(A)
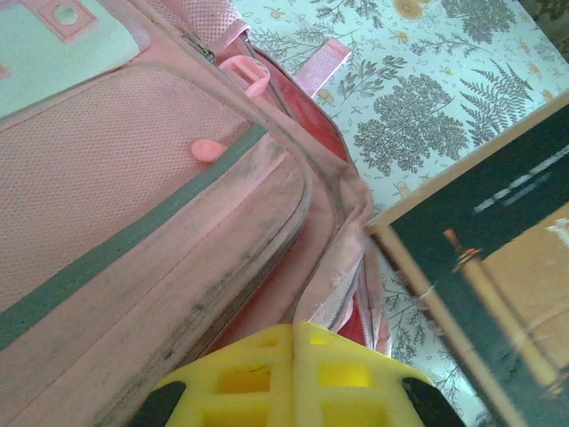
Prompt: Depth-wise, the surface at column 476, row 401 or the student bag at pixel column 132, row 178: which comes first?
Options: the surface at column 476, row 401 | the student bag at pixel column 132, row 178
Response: the student bag at pixel column 132, row 178

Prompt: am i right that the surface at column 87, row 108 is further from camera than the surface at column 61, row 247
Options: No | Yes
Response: Yes

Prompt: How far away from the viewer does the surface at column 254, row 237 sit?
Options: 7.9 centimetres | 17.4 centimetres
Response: 17.4 centimetres

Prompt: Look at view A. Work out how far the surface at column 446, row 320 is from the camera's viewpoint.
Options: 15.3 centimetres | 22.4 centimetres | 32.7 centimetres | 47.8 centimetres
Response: 15.3 centimetres

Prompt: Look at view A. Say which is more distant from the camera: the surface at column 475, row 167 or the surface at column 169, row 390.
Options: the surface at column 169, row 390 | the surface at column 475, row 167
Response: the surface at column 475, row 167

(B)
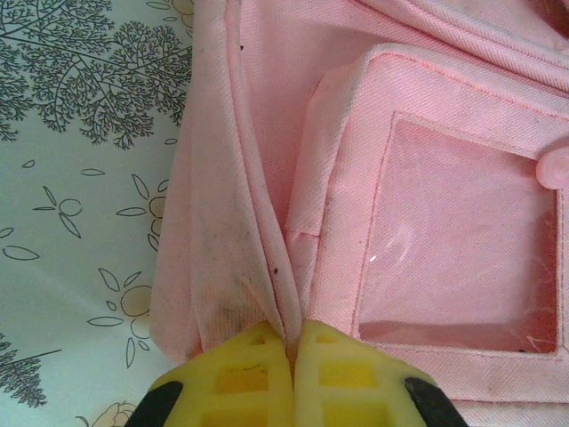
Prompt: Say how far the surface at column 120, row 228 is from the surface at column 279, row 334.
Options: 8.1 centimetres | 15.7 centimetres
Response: 8.1 centimetres

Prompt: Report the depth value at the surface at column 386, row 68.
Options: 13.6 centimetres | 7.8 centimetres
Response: 13.6 centimetres

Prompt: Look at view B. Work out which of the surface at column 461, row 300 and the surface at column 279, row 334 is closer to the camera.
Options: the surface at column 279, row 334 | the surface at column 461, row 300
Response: the surface at column 279, row 334

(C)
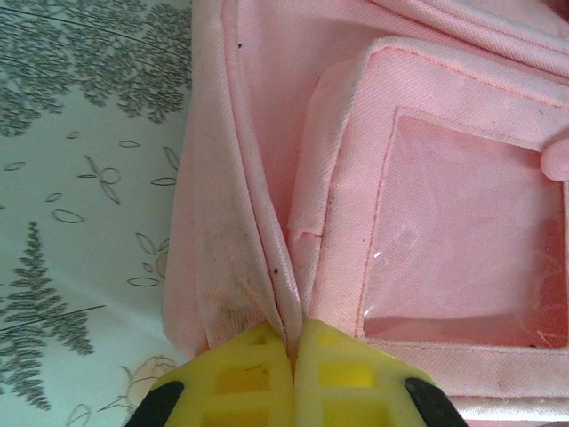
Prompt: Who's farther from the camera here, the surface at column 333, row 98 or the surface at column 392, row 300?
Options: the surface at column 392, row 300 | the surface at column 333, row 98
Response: the surface at column 392, row 300

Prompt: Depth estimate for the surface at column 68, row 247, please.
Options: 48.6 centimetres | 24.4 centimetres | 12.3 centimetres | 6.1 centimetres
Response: 12.3 centimetres

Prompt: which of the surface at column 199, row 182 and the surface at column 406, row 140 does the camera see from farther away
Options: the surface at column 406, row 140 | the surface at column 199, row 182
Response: the surface at column 406, row 140

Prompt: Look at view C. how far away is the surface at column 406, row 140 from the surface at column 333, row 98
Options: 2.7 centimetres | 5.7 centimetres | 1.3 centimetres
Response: 5.7 centimetres

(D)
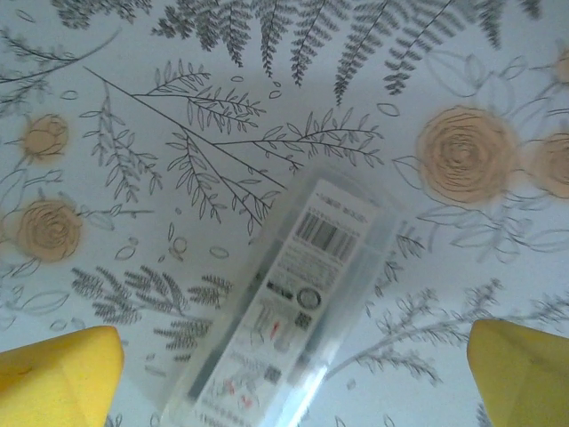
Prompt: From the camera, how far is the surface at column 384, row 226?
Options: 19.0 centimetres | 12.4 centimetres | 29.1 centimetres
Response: 12.4 centimetres

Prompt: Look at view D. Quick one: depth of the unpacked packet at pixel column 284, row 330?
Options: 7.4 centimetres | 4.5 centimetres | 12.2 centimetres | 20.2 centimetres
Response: 12.2 centimetres

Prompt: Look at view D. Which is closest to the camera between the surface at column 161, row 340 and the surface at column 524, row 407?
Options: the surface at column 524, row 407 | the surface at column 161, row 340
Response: the surface at column 524, row 407

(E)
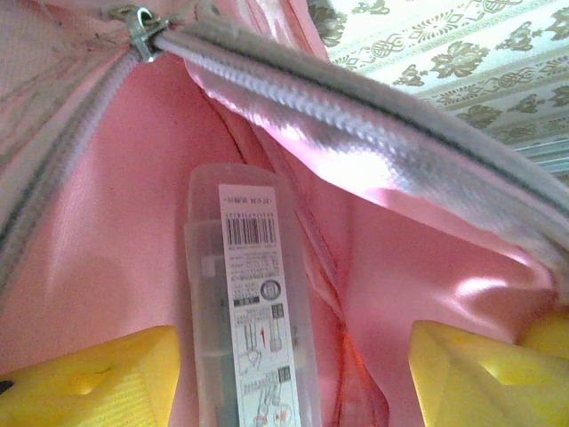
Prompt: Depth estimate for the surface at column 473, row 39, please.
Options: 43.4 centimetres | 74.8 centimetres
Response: 43.4 centimetres

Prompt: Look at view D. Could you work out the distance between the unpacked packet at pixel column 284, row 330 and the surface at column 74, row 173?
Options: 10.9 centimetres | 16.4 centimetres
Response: 10.9 centimetres

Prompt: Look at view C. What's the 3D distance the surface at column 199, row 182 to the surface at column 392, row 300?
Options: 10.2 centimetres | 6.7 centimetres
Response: 10.2 centimetres

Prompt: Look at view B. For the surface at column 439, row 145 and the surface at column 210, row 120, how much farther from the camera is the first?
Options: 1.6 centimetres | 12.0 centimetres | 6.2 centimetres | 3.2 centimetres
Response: 6.2 centimetres

